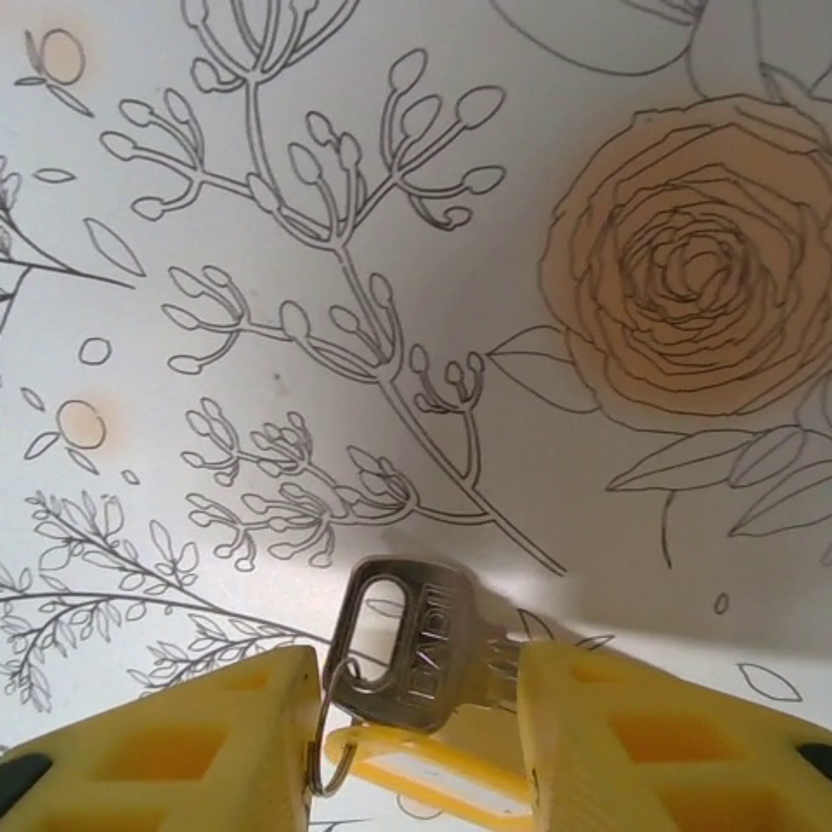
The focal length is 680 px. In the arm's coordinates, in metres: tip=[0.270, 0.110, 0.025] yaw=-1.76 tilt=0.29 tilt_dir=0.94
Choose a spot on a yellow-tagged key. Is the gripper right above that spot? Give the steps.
Yellow-tagged key: pixel (413, 650)
Where the gripper would land: (442, 612)
Error right in the picture ≈ -0.006 m
Error up in the picture ≈ -0.007 m
Picture right, in the arm's axes = (cos(yaw), sin(yaw)) = (cos(-1.76), sin(-1.76)) = (-0.188, -0.982)
Picture up, in the arm's axes = (-sin(yaw), cos(yaw)) = (0.982, -0.188)
Move = error right × picture right + error up × picture up = -0.006 × (-0.188, -0.982) + (-0.007) × (0.982, -0.188) = (-0.006, 0.007) m
New position = tip + move = (0.270, 0.110) + (-0.006, 0.007) = (0.264, 0.117) m
Distance to move = √((-0.006)² + 0.007²) = 0.009 m
Lined up (within 0.02 m)? 0.009 < 0.02, so yes
